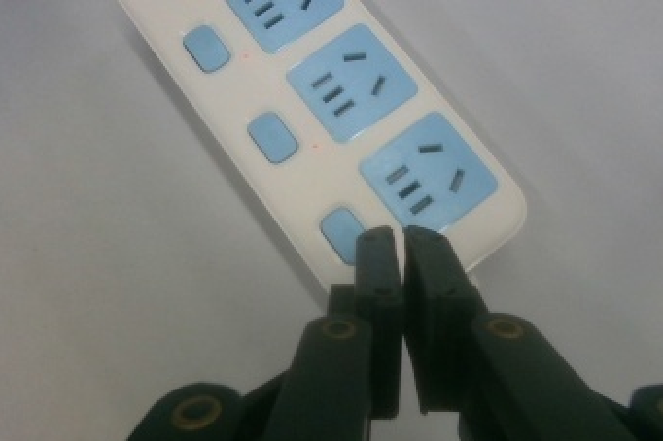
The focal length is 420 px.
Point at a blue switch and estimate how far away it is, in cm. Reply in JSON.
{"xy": [341, 230], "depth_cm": 13.6}
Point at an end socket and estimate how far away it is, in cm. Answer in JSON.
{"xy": [426, 177], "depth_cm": 13.9}
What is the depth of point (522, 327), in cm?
7.0
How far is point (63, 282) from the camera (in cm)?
16.4
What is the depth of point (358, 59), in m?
0.147
